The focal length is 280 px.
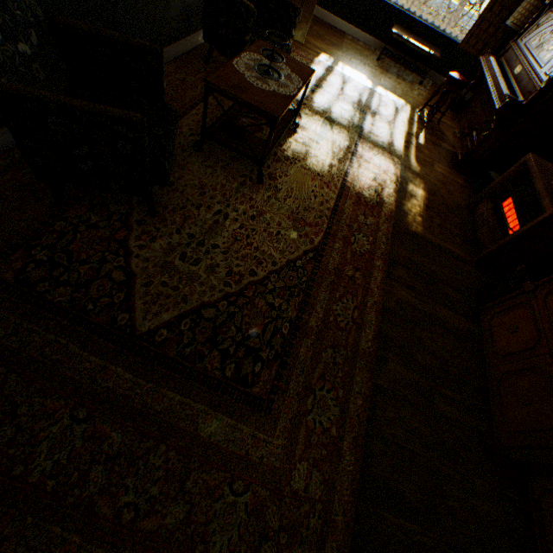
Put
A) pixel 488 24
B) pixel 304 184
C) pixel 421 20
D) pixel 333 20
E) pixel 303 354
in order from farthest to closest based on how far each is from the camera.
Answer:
pixel 333 20
pixel 421 20
pixel 488 24
pixel 304 184
pixel 303 354

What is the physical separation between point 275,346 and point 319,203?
173cm

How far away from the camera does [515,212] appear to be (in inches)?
126

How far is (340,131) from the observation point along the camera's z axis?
4.00 metres

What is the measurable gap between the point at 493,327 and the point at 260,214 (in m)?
2.50

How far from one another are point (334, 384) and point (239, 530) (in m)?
1.03

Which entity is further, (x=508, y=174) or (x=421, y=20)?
(x=421, y=20)

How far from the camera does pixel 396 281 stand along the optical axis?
9.38ft

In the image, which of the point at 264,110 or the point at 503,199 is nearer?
the point at 264,110

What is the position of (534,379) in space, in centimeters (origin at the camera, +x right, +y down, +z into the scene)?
(199, 80, 213)

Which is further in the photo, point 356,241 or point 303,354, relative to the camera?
point 356,241

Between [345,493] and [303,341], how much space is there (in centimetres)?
98

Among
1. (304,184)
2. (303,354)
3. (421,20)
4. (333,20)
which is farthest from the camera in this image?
(333,20)

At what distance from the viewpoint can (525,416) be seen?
2.07m

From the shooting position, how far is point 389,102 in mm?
5160

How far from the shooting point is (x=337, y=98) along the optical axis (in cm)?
454

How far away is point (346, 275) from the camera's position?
264 cm

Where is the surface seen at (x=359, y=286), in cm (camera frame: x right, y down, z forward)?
(78, 9, 262)

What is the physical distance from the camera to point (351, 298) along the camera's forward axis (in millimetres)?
2518

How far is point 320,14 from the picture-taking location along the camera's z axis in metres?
6.42

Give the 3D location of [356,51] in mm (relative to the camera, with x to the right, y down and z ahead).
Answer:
(1766, -4973, 6109)

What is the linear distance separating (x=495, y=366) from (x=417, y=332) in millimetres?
699

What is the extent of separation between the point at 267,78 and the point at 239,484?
3.23m
